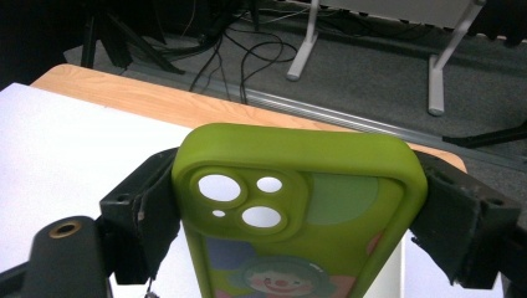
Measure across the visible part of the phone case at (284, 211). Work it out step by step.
Physical span ≈ 7.0 cm
Endpoints: (180, 211), (418, 211)
Span in the image = 418 − 180 = 238 px
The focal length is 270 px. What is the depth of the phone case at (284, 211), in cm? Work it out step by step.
Distance = focal length × physical span / span in the image = 270 × 7.0 / 238 = 7.9 cm
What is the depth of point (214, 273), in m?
0.106
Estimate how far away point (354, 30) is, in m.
1.781
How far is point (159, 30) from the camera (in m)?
1.455
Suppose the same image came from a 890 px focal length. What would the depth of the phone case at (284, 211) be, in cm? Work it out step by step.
Distance = focal length × physical span / span in the image = 890 × 7.0 / 238 = 26.2 cm
